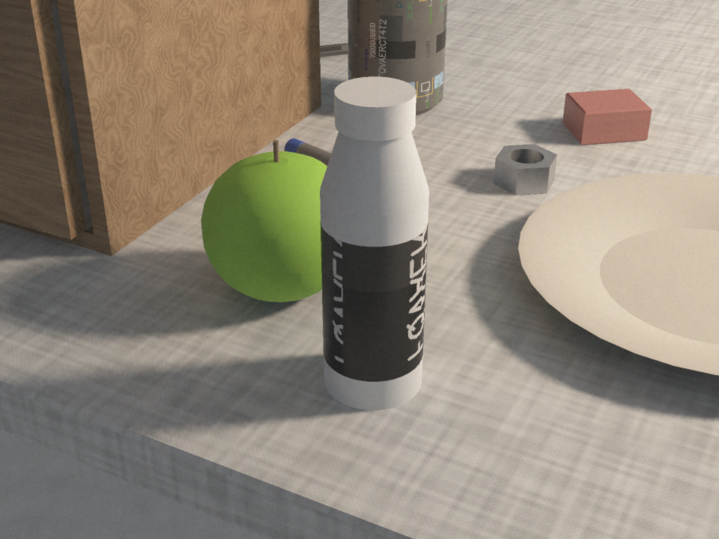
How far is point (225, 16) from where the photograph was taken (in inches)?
22.60

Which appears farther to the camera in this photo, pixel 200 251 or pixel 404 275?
pixel 200 251

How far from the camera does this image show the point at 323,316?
0.419 m

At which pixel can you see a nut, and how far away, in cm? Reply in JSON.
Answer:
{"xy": [525, 169], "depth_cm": 58.3}

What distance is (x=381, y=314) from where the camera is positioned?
40.0 cm

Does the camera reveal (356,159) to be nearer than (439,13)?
Yes

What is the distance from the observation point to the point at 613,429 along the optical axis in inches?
16.35

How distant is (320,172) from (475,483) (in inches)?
6.45

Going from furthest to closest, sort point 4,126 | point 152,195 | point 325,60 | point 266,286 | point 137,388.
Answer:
1. point 325,60
2. point 152,195
3. point 4,126
4. point 266,286
5. point 137,388

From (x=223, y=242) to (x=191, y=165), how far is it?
131 millimetres

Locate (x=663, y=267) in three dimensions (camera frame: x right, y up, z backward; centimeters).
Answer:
(15.3, 0.1, -51.5)

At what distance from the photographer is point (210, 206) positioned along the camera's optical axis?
471mm

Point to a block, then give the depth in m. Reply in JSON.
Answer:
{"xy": [607, 117], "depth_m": 0.641}

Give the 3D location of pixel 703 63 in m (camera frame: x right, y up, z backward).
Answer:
(0.262, 0.157, -0.777)

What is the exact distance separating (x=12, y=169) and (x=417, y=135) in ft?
0.854

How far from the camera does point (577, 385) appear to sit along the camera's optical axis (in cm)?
44.0

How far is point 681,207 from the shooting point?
1.831 feet

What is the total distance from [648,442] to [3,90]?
0.339 meters

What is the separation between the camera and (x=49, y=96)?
0.485 metres
